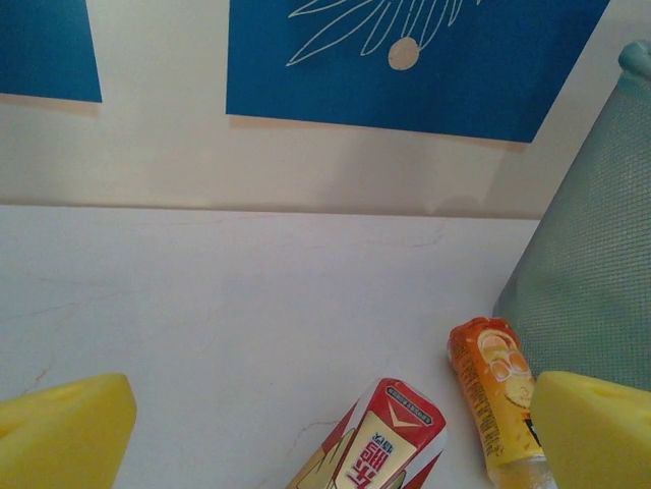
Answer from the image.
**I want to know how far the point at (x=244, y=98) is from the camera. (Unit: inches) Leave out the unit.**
17.2

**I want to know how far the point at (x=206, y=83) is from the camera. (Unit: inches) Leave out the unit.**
16.4

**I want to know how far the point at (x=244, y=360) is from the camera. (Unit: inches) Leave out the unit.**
14.0

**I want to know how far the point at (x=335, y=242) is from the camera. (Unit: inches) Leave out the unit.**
20.0

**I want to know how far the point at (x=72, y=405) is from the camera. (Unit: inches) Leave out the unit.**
2.9

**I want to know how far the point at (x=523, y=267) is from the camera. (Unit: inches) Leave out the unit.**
15.9

